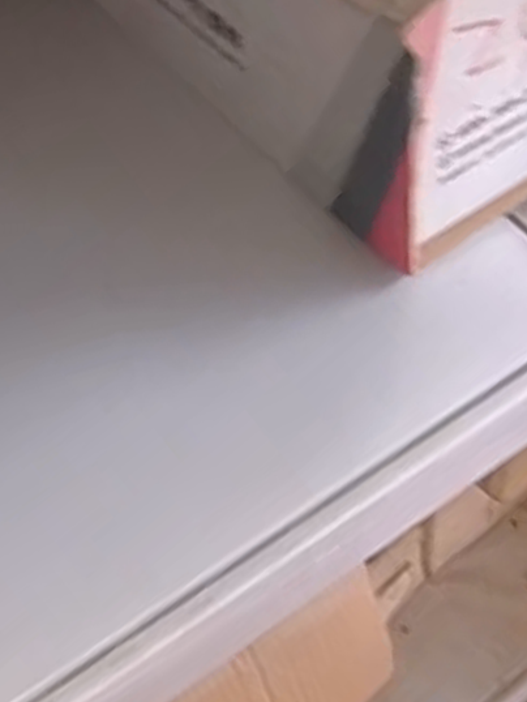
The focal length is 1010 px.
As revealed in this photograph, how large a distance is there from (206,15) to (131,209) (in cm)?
22.2

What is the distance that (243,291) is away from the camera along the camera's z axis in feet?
2.124

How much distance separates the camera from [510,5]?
0.357 m

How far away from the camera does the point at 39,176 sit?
2.064 ft

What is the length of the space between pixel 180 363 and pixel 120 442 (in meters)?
0.063

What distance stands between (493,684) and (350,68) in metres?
0.600

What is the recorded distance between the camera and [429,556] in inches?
33.63

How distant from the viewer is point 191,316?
65.4cm

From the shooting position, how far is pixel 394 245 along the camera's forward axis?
1.318ft

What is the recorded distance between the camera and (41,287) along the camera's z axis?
647mm

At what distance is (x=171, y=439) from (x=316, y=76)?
1.085 ft

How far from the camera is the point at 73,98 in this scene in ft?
1.996

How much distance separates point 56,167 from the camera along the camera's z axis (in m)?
0.628

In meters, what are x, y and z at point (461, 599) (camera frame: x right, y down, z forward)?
(0.163, 0.201, 0.840)

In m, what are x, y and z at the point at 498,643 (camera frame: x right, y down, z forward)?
(0.189, 0.232, 0.820)

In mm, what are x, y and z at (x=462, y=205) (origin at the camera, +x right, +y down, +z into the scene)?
(85, -62, 419)
